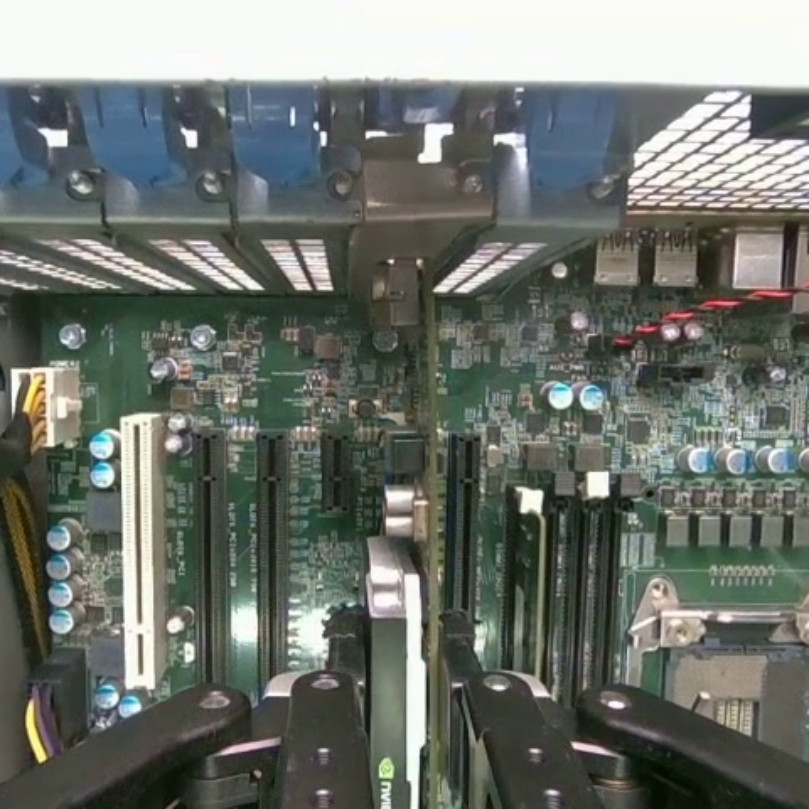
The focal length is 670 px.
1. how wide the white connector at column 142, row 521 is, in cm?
1.3 cm
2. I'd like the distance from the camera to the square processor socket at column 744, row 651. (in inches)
8.6 in
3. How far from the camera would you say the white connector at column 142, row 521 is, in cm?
20.3 cm
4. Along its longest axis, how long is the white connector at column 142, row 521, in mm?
86 mm
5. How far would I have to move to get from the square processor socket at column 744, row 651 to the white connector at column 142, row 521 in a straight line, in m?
0.201 m
